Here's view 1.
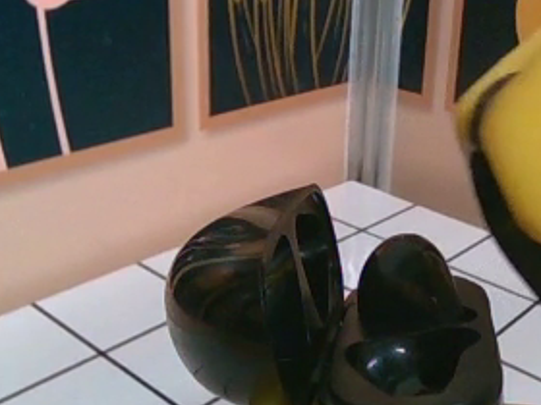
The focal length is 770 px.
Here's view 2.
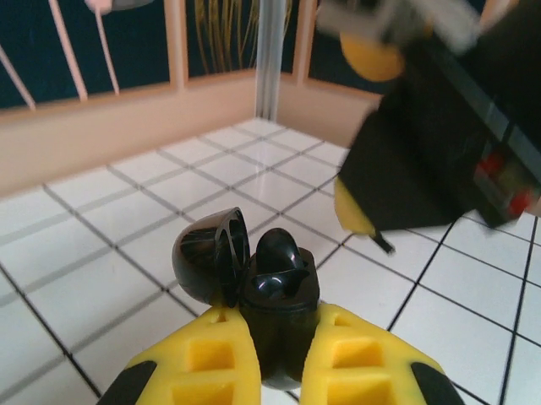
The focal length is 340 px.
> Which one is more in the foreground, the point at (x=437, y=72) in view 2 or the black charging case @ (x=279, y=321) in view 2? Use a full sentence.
Between the point at (x=437, y=72) in view 2 and the black charging case @ (x=279, y=321) in view 2, the lens is nearest to the black charging case @ (x=279, y=321) in view 2.
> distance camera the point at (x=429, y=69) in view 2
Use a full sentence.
The camera depth at the point at (x=429, y=69) in view 2 is 4.1 in.
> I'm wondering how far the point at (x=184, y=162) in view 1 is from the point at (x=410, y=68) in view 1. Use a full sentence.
The straight-line distance between the point at (x=410, y=68) in view 1 and the point at (x=184, y=162) in view 1 is 11.6 in.
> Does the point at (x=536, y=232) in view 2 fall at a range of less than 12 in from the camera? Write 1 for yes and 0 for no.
0
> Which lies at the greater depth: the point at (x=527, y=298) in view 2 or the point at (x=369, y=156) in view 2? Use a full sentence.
When the point at (x=527, y=298) in view 2 and the point at (x=369, y=156) in view 2 are compared by camera distance, the farther is the point at (x=527, y=298) in view 2.
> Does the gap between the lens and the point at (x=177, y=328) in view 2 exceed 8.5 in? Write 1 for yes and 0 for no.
1
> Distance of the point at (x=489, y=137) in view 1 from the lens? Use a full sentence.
The point at (x=489, y=137) in view 1 lies at roughly 2.8 in from the camera.
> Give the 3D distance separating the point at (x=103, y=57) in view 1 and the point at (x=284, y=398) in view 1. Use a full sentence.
distance from the point at (x=103, y=57) in view 1 to the point at (x=284, y=398) in view 1 is roughly 23.6 in
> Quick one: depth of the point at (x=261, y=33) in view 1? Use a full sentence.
The point at (x=261, y=33) in view 1 has a depth from the camera of 30.1 in.
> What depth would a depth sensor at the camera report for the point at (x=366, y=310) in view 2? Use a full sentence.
In camera coordinates, the point at (x=366, y=310) in view 2 has a depth of 13.6 in.
